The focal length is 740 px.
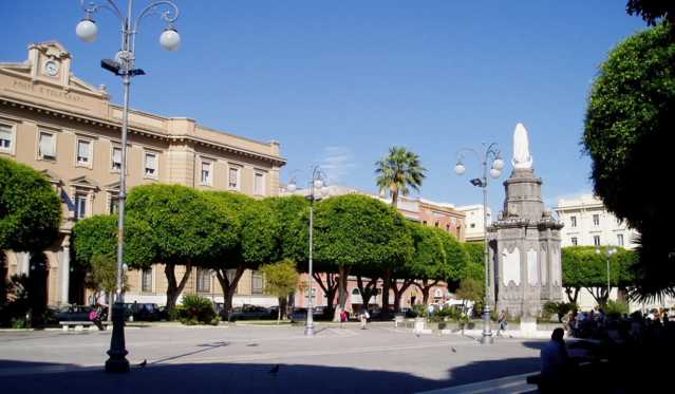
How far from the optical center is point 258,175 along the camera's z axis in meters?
72.7

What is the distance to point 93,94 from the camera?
191 feet

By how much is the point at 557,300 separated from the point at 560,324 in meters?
3.67

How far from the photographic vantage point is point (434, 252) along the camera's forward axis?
64.7 meters

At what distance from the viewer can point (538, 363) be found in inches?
773

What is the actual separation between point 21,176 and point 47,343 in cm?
1770

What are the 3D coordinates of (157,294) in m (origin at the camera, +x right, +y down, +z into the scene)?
(-15.23, 8.24, 63.19)

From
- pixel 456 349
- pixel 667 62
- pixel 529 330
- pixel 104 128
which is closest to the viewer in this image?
pixel 667 62

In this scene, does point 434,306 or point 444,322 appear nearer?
point 444,322

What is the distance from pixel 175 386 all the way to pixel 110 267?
98.1 ft

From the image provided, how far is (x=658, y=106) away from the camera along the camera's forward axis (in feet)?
71.9

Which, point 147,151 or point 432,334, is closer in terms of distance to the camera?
point 432,334

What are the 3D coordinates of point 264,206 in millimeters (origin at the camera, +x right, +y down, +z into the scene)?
(-5394, 704, 55125)

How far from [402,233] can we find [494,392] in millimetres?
42079

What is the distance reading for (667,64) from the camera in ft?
72.1

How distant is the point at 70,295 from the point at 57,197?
16.1 metres

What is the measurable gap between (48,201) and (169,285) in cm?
1093

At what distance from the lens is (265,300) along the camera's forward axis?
242 feet

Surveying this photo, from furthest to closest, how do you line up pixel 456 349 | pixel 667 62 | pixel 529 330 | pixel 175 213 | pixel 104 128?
pixel 104 128 → pixel 175 213 → pixel 529 330 → pixel 456 349 → pixel 667 62

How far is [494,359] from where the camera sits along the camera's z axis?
2123 cm

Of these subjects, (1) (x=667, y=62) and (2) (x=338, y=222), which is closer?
(1) (x=667, y=62)

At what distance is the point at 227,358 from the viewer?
2103 centimetres

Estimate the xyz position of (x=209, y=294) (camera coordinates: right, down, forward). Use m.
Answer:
(-11.80, 8.97, 68.75)
